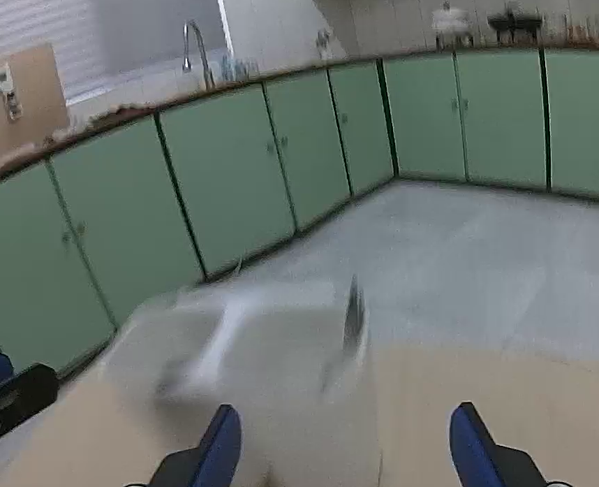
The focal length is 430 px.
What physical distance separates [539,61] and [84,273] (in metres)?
2.088

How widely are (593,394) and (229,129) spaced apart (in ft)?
5.352

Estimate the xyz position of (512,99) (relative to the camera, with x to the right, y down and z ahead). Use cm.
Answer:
(100.4, -73.4, 182.6)

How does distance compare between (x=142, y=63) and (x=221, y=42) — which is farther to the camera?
(x=221, y=42)

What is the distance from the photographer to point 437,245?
1.664 metres

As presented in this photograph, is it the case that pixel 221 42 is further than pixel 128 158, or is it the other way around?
pixel 221 42

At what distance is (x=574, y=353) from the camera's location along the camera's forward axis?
0.924 m

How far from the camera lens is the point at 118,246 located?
145.6 centimetres

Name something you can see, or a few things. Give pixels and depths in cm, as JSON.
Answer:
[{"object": "dark utensil", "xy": [355, 313], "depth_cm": 21.7}, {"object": "white utensil holder", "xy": [324, 453], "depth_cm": 19.7}]

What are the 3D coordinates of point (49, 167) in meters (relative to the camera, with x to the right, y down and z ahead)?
(-0.835, -0.276, 1.242)

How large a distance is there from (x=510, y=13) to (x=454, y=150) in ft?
2.733

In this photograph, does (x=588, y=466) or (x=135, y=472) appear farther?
(x=135, y=472)

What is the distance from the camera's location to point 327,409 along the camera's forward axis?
0.583 feet

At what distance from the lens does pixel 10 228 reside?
117.2 centimetres

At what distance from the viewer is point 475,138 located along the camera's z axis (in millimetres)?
2074

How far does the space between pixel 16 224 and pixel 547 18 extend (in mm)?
2357

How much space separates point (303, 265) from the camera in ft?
5.765

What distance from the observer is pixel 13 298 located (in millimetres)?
1198
